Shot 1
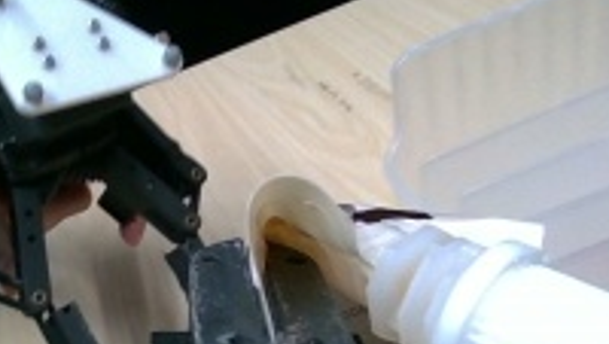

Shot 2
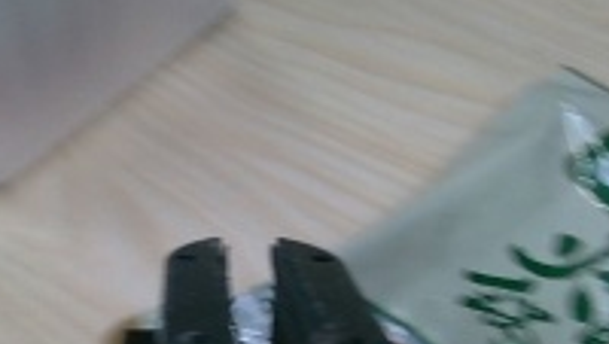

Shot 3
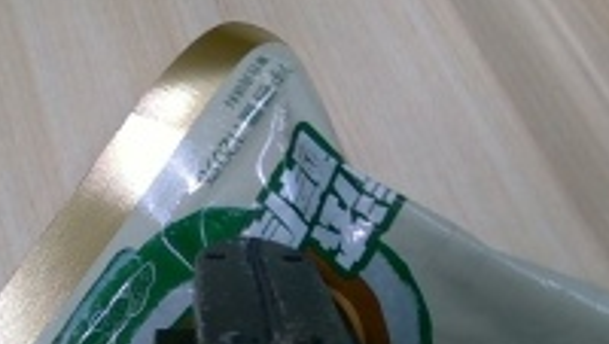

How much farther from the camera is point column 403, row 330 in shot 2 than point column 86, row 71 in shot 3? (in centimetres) 4.0cm
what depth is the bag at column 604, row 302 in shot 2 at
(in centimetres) 17.5cm
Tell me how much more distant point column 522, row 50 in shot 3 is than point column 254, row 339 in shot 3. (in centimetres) 7.1cm
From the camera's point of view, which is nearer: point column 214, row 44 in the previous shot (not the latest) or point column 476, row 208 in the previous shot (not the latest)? Point column 476, row 208 in the previous shot (not the latest)
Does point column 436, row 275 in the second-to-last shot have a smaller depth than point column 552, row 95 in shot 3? No
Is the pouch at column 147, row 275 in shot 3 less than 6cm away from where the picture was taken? No
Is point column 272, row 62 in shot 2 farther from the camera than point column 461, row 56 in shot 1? No
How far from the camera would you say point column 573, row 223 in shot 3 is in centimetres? 13.1cm
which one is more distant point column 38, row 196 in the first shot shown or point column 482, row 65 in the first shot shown Point column 482, row 65 in the first shot shown
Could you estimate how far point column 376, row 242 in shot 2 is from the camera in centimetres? 18.9cm
